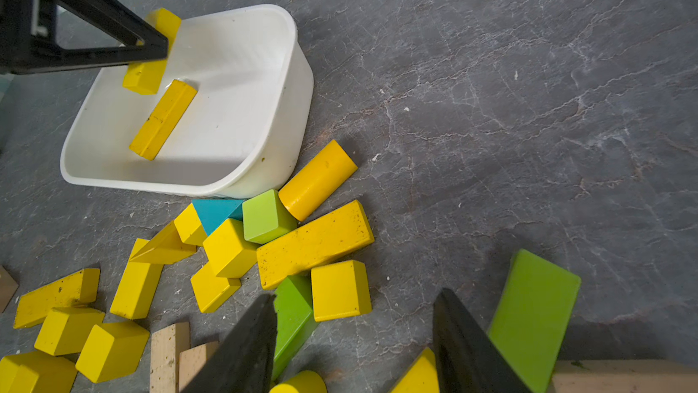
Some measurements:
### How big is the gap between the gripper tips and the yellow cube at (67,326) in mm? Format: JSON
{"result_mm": 299}

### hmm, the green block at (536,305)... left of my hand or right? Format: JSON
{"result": "right"}

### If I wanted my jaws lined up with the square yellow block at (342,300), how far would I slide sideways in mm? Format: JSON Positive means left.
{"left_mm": 6}

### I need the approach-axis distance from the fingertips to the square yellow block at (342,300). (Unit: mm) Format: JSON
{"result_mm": 57}

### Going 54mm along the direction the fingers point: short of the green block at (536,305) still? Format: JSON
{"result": false}

